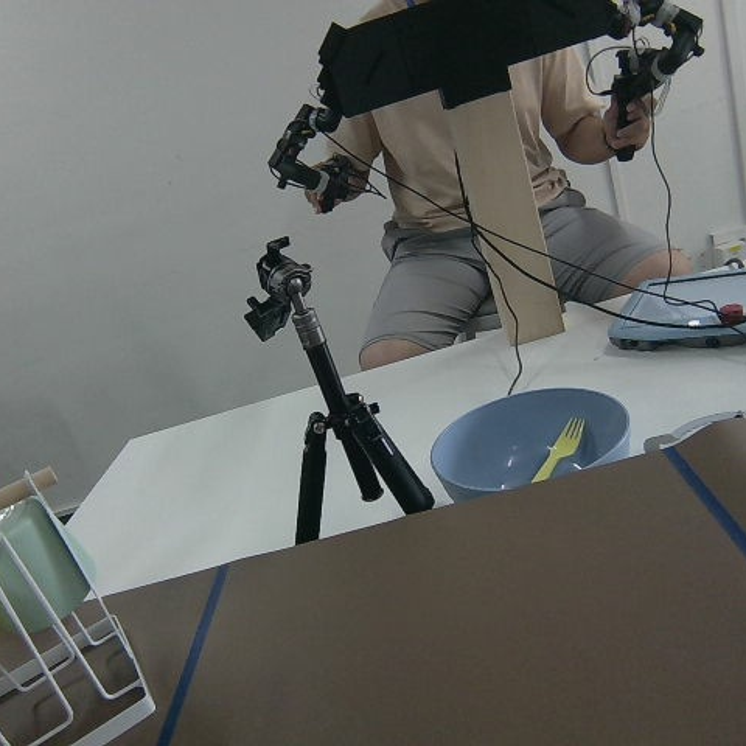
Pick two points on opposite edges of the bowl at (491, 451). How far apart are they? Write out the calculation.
Actual size ~ 19.4 cm
Edges: (433, 463), (627, 412)
Size in pixels = sqrt((627 - 433)**2 + (463 - 412)**2) = 201 px
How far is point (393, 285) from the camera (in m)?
1.489
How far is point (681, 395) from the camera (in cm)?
87.8
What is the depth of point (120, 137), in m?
2.301
